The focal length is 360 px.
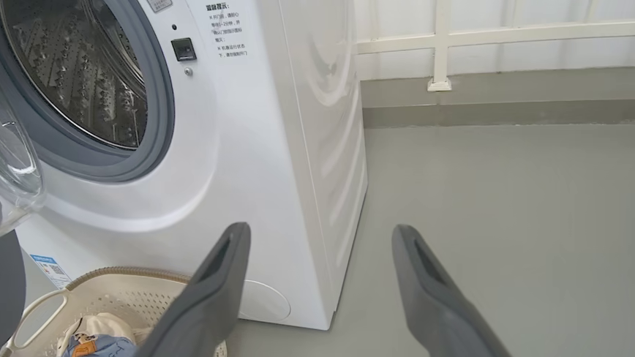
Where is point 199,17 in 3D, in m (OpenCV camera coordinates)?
(-0.105, -0.142, 0.315)

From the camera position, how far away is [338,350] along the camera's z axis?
0.55m

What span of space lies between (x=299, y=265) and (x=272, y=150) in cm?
17.5

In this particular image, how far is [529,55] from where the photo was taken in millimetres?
1098

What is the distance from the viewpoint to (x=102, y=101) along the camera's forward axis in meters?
0.58

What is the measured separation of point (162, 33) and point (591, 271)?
0.71 m

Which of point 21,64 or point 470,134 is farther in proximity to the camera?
point 470,134

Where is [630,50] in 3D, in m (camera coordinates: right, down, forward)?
(0.889, -0.364, 1.014)

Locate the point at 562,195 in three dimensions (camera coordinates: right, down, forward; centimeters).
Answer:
(50.5, 3.6, 75.5)

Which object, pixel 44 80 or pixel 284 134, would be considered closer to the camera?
pixel 284 134

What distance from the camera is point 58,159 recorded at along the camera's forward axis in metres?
0.50

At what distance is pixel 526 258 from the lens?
25.06 inches

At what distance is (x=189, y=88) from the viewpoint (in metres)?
0.38

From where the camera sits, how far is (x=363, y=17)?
107.7 centimetres

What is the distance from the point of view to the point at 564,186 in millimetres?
778

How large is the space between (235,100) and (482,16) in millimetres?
951

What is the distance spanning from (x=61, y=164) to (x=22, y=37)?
0.642 ft

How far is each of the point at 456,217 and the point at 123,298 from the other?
2.101 feet

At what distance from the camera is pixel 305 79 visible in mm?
413

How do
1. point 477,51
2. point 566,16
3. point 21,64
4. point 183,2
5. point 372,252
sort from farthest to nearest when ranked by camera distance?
1. point 477,51
2. point 566,16
3. point 372,252
4. point 21,64
5. point 183,2

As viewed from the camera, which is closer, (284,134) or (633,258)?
(284,134)

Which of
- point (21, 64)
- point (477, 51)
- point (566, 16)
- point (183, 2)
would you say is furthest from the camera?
point (477, 51)

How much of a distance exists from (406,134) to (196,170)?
29.95 inches
